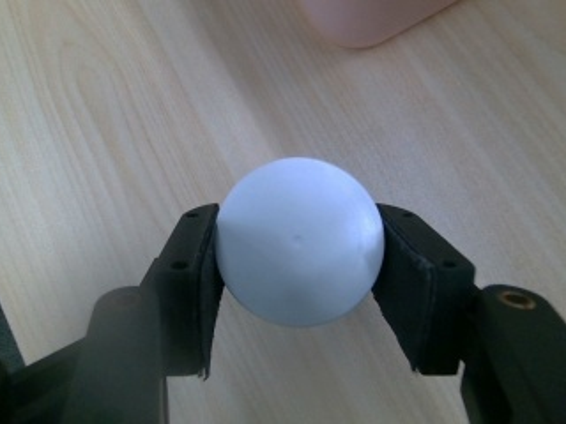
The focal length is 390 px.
Quick one: depth of the surface at (135, 182)?
Answer:
The surface at (135, 182) has a depth from the camera of 15.0 cm.
Ranking the surface at (16, 66) and the surface at (374, 239) by distance from the camera, which comes out farther?
Answer:
Ranking the surface at (16, 66) and the surface at (374, 239) by depth, the farther comes out as the surface at (16, 66).
What's the distance to the surface at (130, 124) from the camera position?
Answer:
The surface at (130, 124) has a depth from the camera of 15.2 cm.
The surface at (538, 131) closer than 9.4 cm to the lens? (Y/N)
Answer:
N.
Tell me the distance from the viewpoint to the surface at (101, 136).
Answer:
The depth at the surface at (101, 136) is 15.3 cm.
How far into the scene is the surface at (565, 257), counting from the camera?
Answer:
The depth of the surface at (565, 257) is 14.0 cm.
